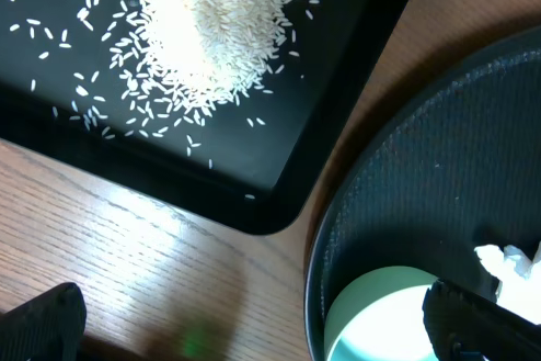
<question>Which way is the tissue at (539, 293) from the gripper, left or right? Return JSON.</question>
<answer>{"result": "right"}</answer>
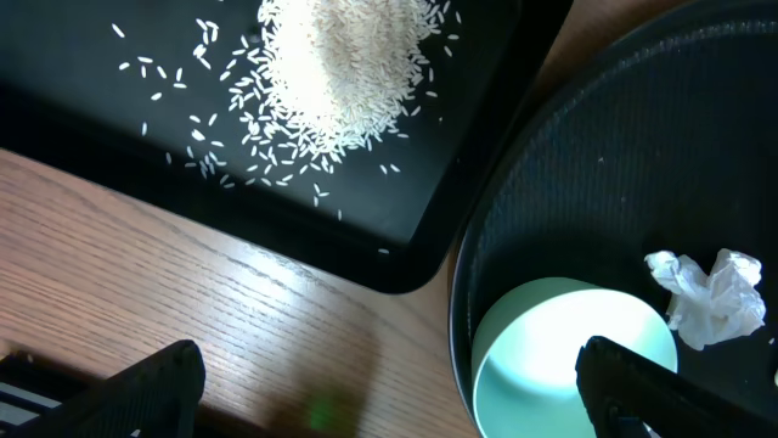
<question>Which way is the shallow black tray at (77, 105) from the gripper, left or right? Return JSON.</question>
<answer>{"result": "left"}</answer>
